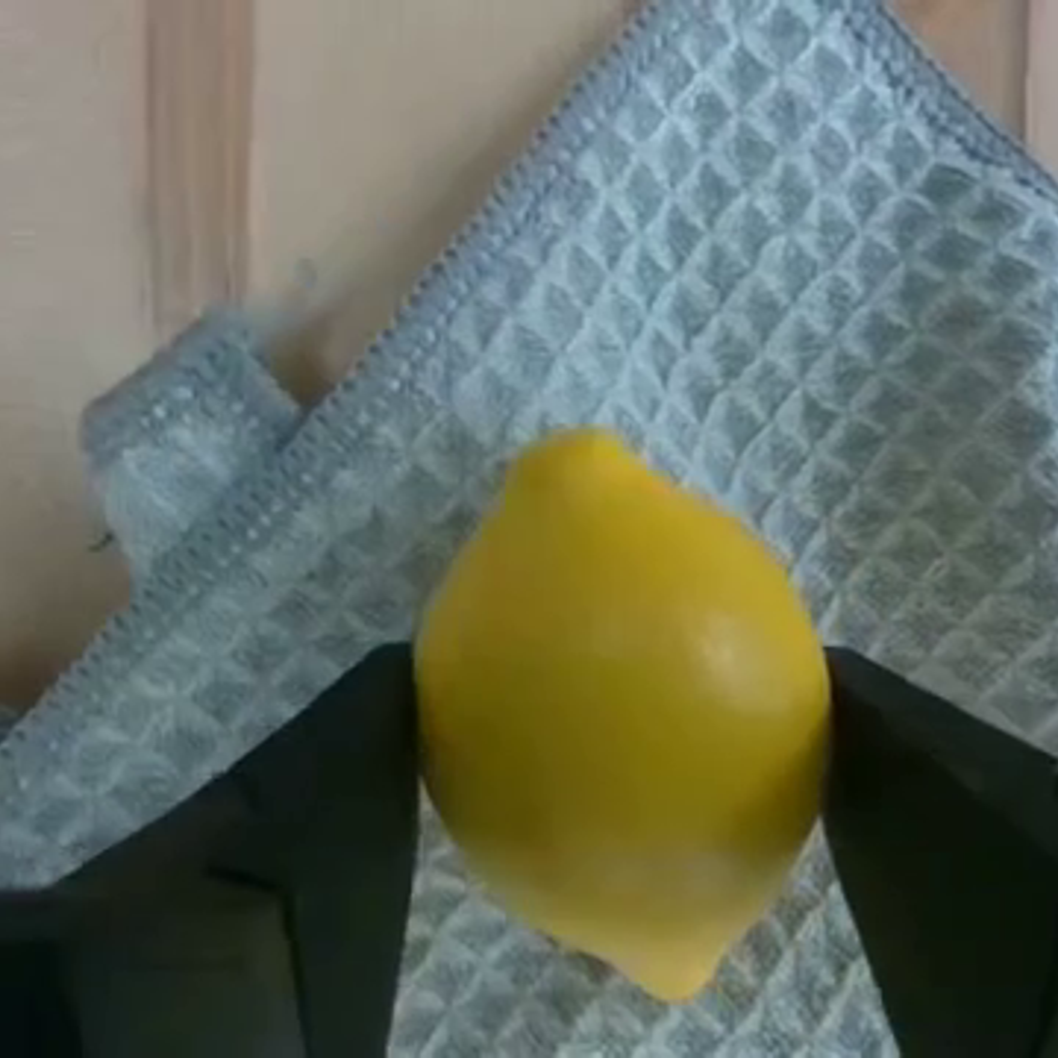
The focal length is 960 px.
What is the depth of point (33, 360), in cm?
12.1
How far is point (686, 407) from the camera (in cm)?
13.1
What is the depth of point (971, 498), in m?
0.130
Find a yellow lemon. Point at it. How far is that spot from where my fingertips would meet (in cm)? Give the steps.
Where the fingertips would meet: at (638, 691), depth ≈ 10.9 cm
Yellow lemon: at (621, 665), depth ≈ 8.6 cm
Ahead = object depth − fingertip depth = 8.6 − 10.9 = -2.3 cm
Right of the fingertips ≈ -0.4 cm
Down from the fingertips ≈ -0.6 cm
Total distance = √(ahead² + right² + down²) = √((-2.3)² + (-0.4)² + (-0.6)²) = 2.4 cm
